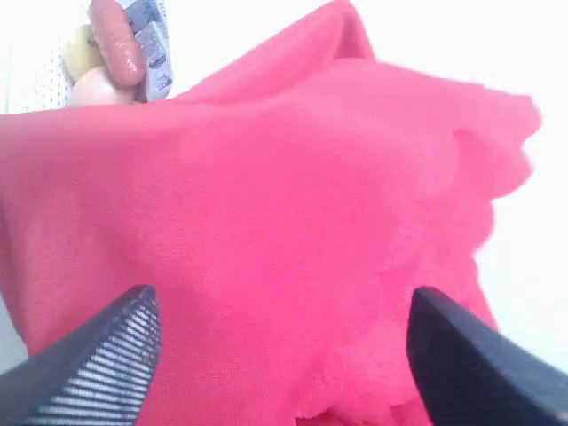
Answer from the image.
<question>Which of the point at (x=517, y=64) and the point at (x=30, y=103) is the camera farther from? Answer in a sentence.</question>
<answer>Given the point at (x=517, y=64) and the point at (x=30, y=103), the farther one from the lens is the point at (x=30, y=103).</answer>
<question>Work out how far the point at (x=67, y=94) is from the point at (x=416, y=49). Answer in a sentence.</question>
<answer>Measured in 3D, the distance from the point at (x=67, y=94) to the point at (x=416, y=49) is 29.8 cm.</answer>
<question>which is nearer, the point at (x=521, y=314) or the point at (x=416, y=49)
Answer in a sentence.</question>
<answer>Comparing how far the point at (x=521, y=314) and the point at (x=416, y=49) are from the camera, the nearer is the point at (x=521, y=314).</answer>
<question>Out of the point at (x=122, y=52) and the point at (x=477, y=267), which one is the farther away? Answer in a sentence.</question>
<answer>When the point at (x=122, y=52) and the point at (x=477, y=267) are compared by camera distance, the farther is the point at (x=122, y=52).</answer>
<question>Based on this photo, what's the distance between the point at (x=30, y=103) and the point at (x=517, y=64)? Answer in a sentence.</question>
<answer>The Euclidean distance from the point at (x=30, y=103) to the point at (x=517, y=64) measures 36.3 cm.</answer>
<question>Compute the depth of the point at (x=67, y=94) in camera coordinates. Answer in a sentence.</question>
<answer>The point at (x=67, y=94) appears at a camera distance of 39.2 cm.</answer>
